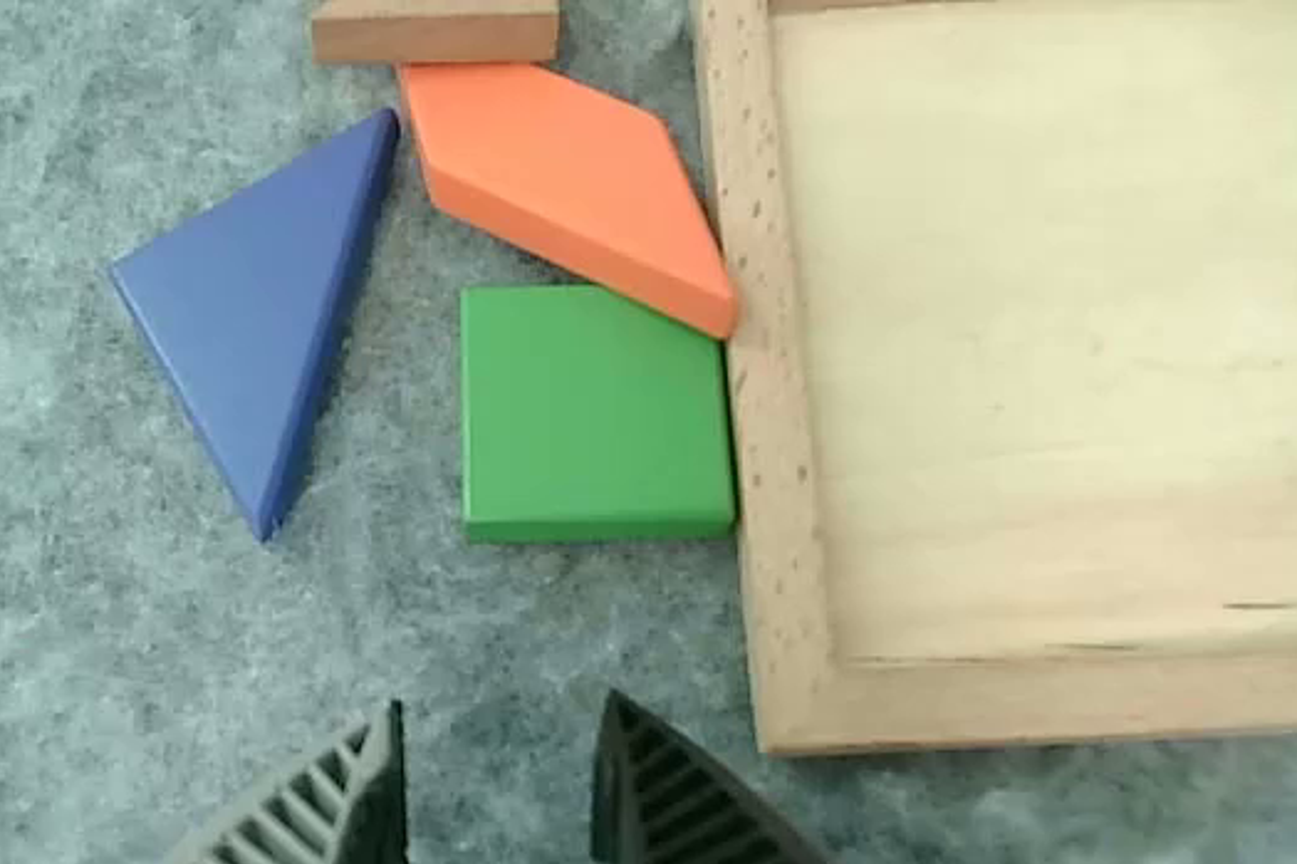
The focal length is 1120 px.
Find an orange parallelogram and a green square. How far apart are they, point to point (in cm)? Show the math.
Orange parallelogram: pixel (565, 181), depth ≈ 14.9 cm
Green square: pixel (592, 412), depth ≈ 14.4 cm
Gap in the image plane ≈ 3.1 cm
Depth gap = 14.9 - 14.4 = 0.5 cm
Straight-line distance = √(gap in the image plane² + depth gap²) = √(3.1² + 0.5²) = 3.1 cm
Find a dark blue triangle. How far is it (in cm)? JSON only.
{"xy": [261, 313], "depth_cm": 15.1}
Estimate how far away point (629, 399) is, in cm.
14.5
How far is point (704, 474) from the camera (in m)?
0.141
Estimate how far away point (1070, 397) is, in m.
0.146
